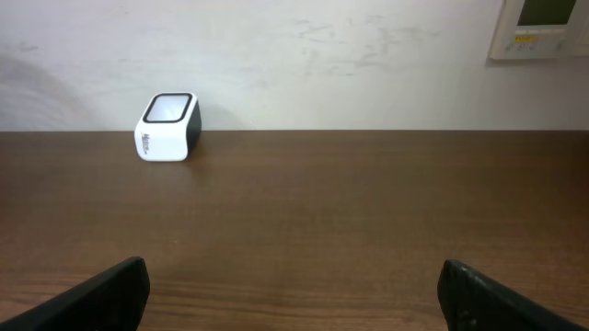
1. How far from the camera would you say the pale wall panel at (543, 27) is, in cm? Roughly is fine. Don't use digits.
Fifty-three centimetres
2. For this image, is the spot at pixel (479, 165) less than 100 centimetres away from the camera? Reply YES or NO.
YES
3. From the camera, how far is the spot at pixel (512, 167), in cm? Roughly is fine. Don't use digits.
Forty-nine centimetres
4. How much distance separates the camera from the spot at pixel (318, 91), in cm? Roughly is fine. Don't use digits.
Sixty centimetres
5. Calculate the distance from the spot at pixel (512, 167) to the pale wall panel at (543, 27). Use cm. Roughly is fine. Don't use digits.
Twenty-seven centimetres
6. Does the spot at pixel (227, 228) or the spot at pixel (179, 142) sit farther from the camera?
The spot at pixel (179, 142)
